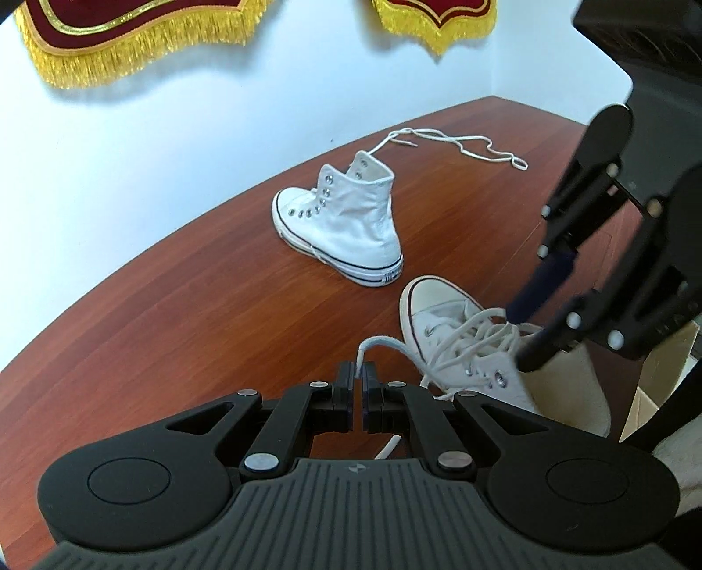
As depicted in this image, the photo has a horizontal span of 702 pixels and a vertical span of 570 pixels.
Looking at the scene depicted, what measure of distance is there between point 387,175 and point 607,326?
0.919ft

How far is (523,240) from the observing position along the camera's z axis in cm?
43.8

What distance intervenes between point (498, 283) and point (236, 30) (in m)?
0.548

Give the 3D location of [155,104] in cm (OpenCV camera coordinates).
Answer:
(-33.2, -30.1, 39.5)

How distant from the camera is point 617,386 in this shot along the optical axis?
263mm

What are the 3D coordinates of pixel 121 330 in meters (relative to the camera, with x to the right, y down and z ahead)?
(-0.340, 0.060, 0.377)

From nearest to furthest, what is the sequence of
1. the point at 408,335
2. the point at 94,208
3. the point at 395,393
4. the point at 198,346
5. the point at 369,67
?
the point at 395,393
the point at 408,335
the point at 198,346
the point at 94,208
the point at 369,67

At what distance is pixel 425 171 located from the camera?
1.968 feet

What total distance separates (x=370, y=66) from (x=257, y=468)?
2.721 feet

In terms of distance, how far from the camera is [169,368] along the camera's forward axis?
33.2 centimetres

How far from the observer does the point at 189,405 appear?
298mm

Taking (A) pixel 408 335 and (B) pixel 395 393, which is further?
(A) pixel 408 335

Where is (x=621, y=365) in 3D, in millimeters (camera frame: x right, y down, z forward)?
(301, 88, 278)

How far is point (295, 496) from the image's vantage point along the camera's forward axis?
0.048 m

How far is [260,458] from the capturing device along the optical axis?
60 mm

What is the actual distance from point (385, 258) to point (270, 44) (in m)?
0.477

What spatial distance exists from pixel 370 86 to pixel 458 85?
41.7cm

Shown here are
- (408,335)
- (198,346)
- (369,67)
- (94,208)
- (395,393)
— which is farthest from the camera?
(369,67)

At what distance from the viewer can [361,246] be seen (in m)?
0.368

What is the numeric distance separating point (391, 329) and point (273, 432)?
0.931 feet

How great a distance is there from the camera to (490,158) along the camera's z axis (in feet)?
2.078

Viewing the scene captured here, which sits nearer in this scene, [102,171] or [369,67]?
[102,171]

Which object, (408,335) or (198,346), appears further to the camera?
(198,346)
